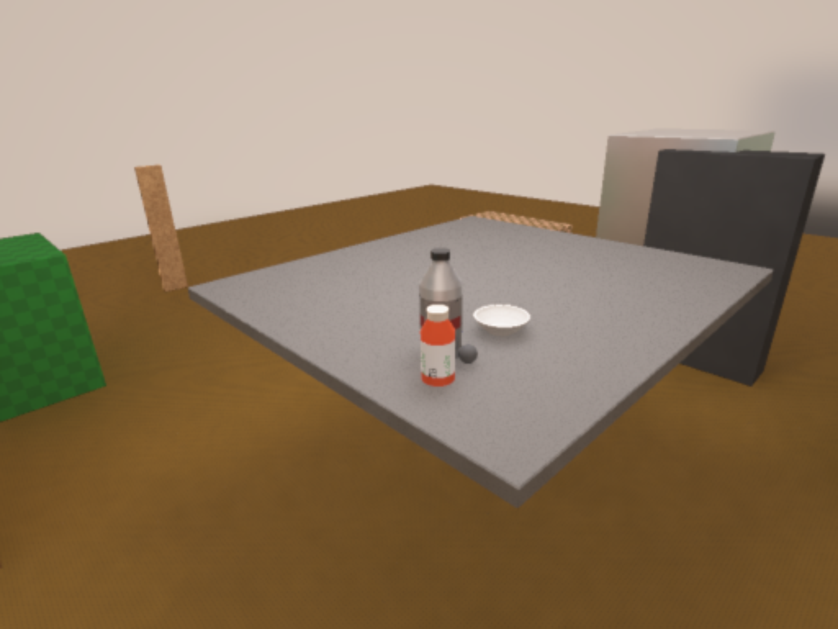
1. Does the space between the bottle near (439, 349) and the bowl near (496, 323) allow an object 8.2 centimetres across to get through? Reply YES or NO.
YES
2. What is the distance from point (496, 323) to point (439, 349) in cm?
24.3 centimetres
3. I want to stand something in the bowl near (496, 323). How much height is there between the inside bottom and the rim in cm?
2.6 centimetres
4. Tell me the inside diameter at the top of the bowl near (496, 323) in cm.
9.1 centimetres
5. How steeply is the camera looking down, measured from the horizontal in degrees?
23°
